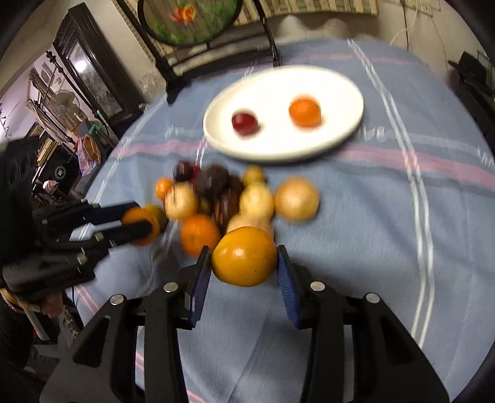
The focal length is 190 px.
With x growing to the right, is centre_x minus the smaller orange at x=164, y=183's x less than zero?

no

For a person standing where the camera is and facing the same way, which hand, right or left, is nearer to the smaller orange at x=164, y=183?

left

